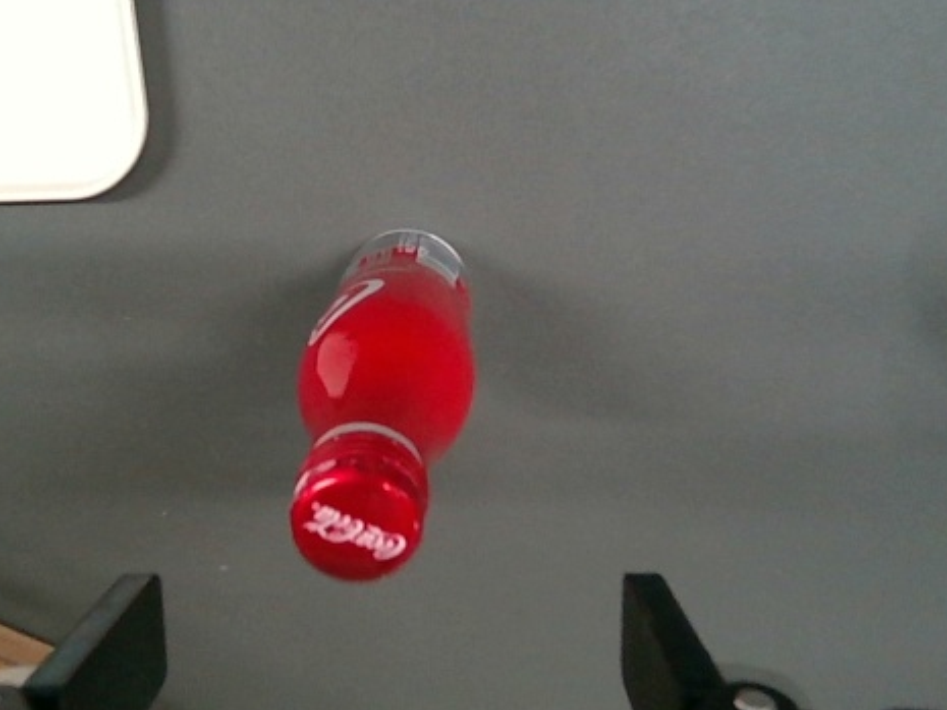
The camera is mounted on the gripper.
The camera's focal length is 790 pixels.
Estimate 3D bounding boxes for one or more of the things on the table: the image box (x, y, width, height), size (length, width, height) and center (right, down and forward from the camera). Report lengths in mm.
red bottle: [291, 230, 184, 350]; [46, 37, 183]; [-24, -5, 239] mm

